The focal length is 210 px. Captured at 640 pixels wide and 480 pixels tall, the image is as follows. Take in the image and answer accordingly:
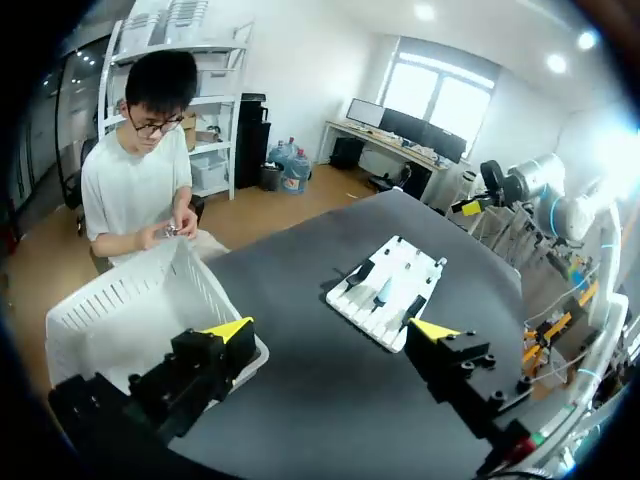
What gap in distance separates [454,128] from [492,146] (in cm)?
58.6

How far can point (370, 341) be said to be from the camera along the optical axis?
304 millimetres

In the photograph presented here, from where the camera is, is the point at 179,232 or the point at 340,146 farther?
the point at 340,146

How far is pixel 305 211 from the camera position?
6.443 feet

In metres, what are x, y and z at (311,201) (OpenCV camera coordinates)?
(-0.183, -0.440, 2.125)

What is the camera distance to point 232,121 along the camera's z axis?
1.408 m

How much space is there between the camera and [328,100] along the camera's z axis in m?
2.389

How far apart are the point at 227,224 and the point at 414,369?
165.4cm

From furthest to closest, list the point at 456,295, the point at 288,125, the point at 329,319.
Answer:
the point at 288,125 > the point at 456,295 > the point at 329,319

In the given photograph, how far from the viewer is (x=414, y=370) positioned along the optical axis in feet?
0.885

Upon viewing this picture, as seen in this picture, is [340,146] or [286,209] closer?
[286,209]

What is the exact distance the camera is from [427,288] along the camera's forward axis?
0.416m

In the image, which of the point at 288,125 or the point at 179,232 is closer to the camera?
the point at 179,232

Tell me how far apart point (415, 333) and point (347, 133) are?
3.336m

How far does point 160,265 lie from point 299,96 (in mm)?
2588

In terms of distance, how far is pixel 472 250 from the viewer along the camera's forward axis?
0.620 meters

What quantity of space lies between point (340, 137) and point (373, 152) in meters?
0.545

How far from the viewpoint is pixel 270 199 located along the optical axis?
200.1 centimetres

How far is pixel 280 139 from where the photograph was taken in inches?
91.52

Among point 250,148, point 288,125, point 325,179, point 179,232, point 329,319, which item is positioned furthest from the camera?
point 325,179

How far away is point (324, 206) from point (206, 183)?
3.889ft

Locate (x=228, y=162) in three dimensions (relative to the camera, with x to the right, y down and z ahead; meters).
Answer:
(-0.937, -0.762, 1.692)

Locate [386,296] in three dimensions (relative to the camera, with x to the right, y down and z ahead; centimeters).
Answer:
(9.6, 8.8, 33.9)
